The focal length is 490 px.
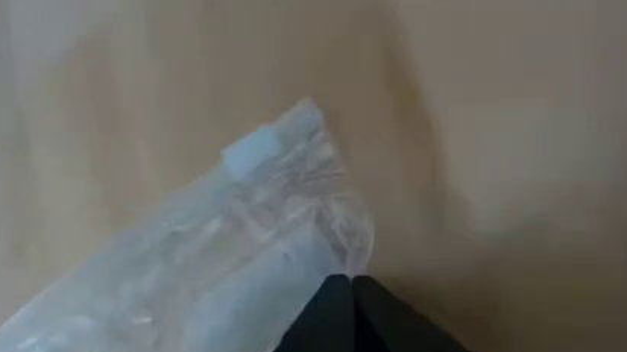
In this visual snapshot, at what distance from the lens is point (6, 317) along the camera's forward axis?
0.165m

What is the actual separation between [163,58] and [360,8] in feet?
0.203

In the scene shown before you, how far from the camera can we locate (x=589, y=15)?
0.327ft

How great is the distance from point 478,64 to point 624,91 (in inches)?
1.11

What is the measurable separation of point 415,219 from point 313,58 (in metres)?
0.048

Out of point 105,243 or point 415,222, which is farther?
point 105,243

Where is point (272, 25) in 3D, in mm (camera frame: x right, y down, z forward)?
(-11, -40, 133)

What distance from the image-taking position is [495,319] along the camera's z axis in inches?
3.89

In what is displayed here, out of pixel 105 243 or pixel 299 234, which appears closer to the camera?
pixel 299 234

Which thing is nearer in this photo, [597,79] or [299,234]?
[597,79]

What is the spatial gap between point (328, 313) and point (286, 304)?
1.49 inches

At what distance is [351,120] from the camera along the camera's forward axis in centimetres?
11.9

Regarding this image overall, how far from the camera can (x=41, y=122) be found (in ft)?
0.556

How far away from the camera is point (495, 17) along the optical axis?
108mm

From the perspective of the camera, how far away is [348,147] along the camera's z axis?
0.118 m

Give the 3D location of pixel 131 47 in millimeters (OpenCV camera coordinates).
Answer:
(-56, -40, 155)

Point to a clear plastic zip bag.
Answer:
(199,287)

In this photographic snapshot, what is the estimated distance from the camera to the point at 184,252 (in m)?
0.134
